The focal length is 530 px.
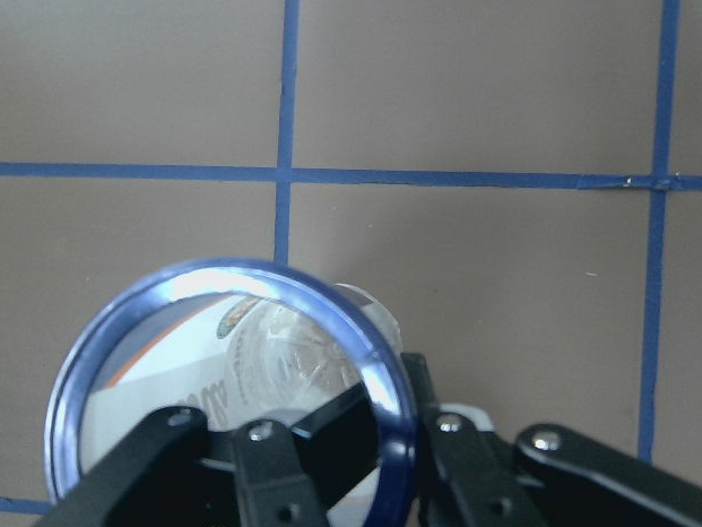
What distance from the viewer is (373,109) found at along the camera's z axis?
13.75 inches

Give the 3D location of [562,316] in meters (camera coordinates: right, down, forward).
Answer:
(0.136, 0.034, 0.338)

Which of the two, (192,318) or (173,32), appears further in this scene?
(173,32)

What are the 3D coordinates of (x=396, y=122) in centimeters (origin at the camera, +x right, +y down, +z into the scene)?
(3.0, -9.3, 34.8)

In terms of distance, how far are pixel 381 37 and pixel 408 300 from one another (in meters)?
0.175

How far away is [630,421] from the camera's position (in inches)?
13.15

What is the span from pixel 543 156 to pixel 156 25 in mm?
276

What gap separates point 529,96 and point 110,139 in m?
0.285

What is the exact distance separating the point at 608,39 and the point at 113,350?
0.341 metres

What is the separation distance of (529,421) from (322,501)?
0.953ft

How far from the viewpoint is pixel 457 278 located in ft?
1.130

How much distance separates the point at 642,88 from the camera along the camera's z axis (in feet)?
1.092

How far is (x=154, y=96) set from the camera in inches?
14.34

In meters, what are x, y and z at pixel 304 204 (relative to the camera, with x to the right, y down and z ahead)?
(-0.031, -0.040, 0.354)

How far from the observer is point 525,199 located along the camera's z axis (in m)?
0.340

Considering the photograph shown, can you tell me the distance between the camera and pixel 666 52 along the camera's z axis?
13.04 inches

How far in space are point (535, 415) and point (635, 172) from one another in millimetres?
168

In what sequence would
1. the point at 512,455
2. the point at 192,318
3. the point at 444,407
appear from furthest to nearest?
the point at 192,318 > the point at 444,407 > the point at 512,455

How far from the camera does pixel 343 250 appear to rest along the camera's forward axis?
352mm

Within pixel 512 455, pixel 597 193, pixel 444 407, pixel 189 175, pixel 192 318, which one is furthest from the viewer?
pixel 189 175

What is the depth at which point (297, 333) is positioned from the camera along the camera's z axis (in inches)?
7.94

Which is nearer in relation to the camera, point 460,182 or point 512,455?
point 512,455

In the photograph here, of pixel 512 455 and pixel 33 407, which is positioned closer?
pixel 512 455
